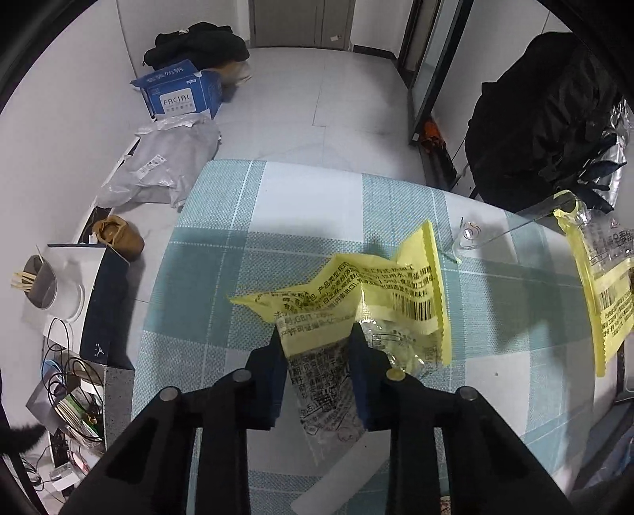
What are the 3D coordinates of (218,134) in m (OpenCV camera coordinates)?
(-0.358, -0.499, 0.743)

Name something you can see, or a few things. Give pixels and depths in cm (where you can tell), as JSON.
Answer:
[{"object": "crumpled yellow wrapper", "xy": [396, 293], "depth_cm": 11.4}, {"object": "small clear plastic scrap", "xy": [470, 234]}, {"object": "grey parcel bag", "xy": [159, 166], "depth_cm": 55.1}, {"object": "teal-and-white checked tablecloth", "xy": [309, 206], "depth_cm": 16.4}, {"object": "black coat", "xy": [543, 119]}]

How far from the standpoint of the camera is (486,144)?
14.09 inches

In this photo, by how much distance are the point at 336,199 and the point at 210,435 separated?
0.513ft

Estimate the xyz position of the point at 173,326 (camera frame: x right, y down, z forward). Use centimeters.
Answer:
(-8.5, 3.4, 12.6)

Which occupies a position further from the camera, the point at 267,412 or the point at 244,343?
the point at 244,343

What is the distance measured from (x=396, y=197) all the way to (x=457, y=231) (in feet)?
0.183

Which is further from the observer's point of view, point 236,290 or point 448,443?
point 236,290

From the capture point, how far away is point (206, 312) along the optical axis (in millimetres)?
131

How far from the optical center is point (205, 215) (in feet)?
0.514

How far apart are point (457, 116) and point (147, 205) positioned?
3.734 ft

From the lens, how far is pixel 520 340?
0.444 ft

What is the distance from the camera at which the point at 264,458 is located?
0.334 ft

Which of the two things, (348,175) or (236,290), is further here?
(348,175)

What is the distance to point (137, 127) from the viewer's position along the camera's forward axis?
2.209 ft

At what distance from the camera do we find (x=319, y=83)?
3.458 feet

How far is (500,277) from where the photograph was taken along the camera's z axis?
15.4cm

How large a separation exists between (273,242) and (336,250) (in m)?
0.040
